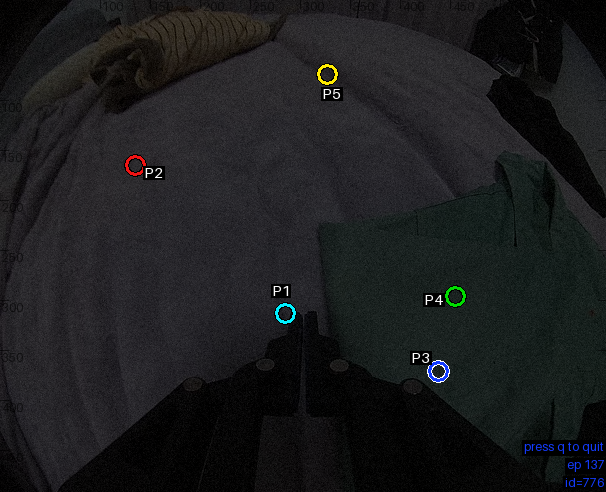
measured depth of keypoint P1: 18 cm
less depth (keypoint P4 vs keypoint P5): keypoint P4
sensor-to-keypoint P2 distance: 26 cm
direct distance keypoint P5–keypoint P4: 39 cm
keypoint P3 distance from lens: 15 cm
